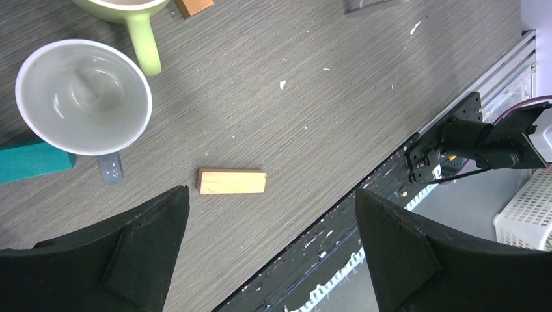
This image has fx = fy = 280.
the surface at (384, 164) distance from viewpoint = 44.1cm.
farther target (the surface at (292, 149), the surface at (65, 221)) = The surface at (292, 149).
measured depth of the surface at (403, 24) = 39.0cm.
